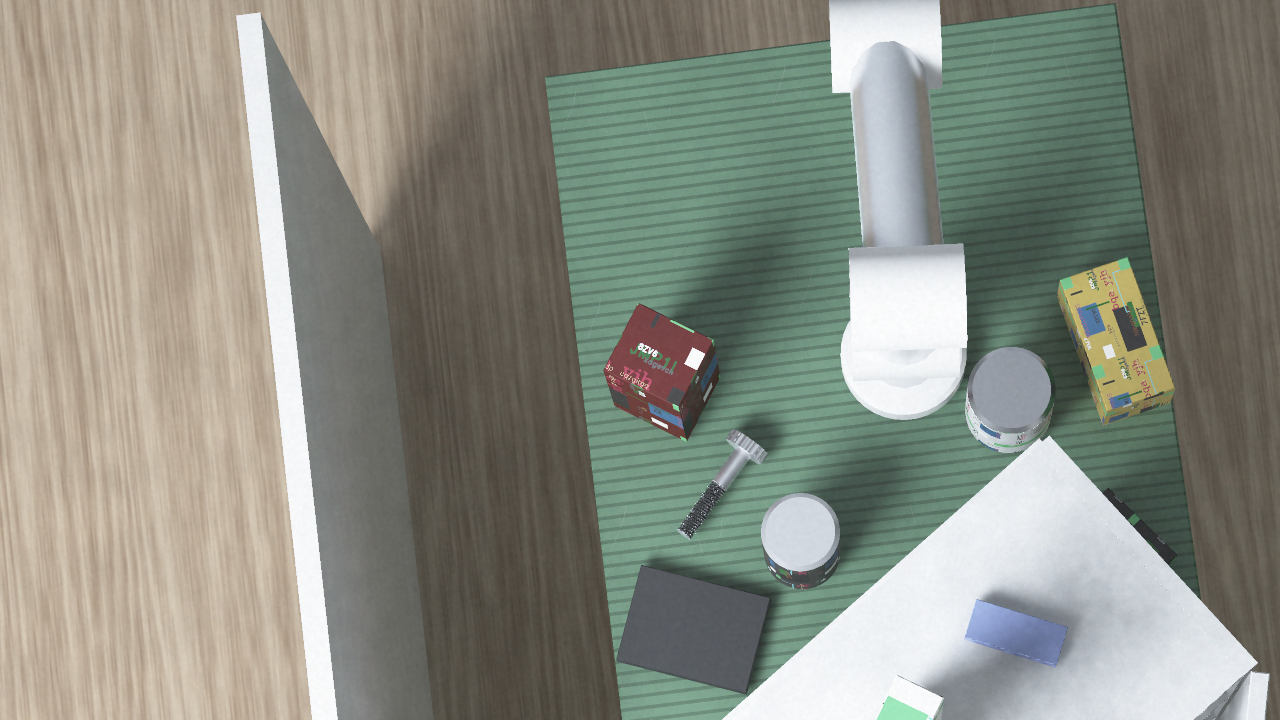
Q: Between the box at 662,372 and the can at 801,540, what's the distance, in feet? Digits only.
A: 0.6
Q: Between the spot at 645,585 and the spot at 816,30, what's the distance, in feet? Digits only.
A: 3.2
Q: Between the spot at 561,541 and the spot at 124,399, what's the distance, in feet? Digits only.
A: 1.5
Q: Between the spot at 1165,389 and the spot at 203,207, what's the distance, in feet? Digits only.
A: 4.1
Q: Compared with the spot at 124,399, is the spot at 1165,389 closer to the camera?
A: yes
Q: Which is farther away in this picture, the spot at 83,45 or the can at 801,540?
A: spot at 83,45
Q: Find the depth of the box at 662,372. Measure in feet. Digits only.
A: 13.0
